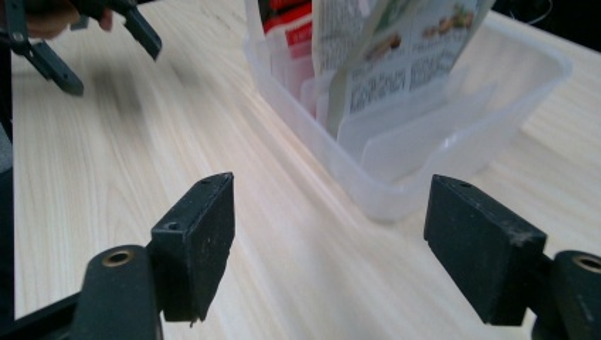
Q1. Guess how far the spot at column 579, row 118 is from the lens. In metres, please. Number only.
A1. 0.290

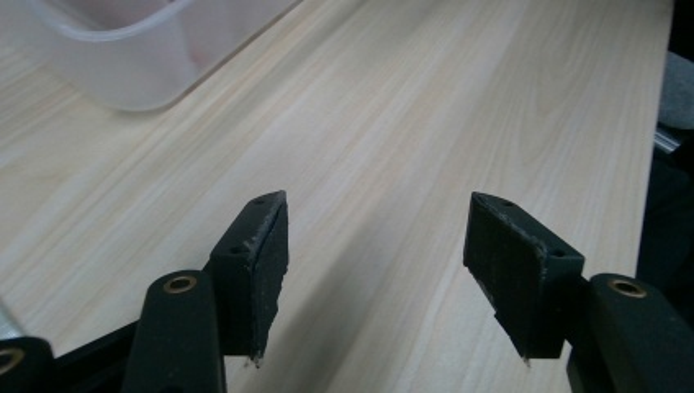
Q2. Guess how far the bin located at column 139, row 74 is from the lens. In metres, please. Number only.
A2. 0.136

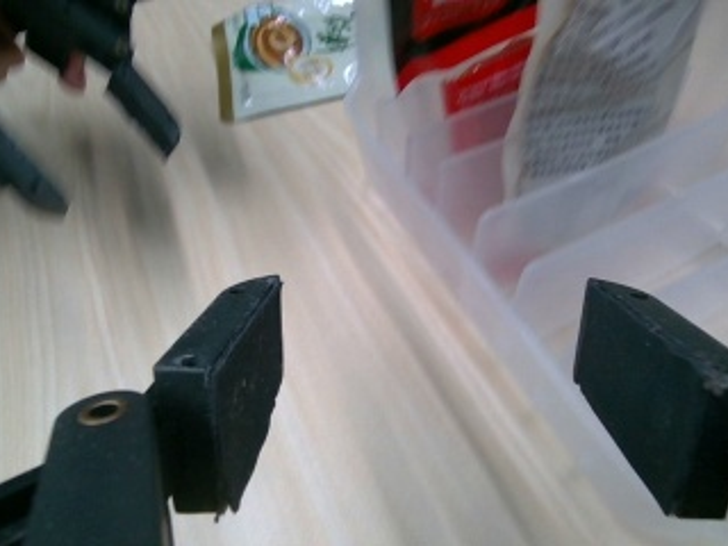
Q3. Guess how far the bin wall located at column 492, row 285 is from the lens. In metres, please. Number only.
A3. 0.159

